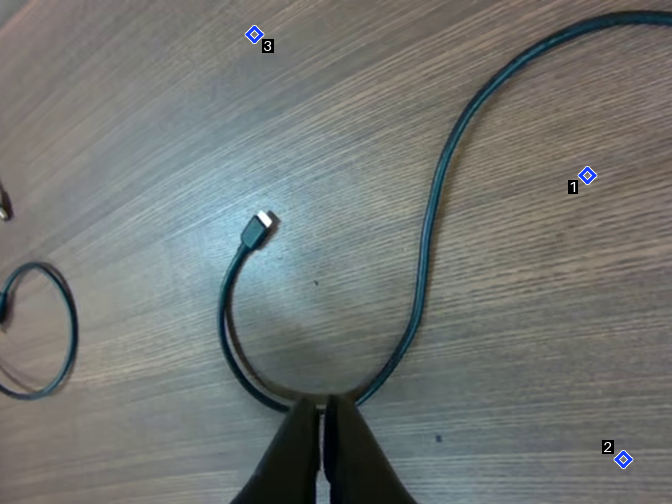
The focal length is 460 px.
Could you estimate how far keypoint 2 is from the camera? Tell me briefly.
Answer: From the viewpoint of this photo, keypoint 2 is 21.9 centimeters away.
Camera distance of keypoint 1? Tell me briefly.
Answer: Looking through the camera, keypoint 1 is about 22.3 centimeters away.
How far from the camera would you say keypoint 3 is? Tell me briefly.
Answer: Measured from the camera, keypoint 3 is 31.2 centimeters away.
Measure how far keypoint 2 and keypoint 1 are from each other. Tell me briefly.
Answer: The distance from keypoint 2 to keypoint 1 is 13.8 centimeters.
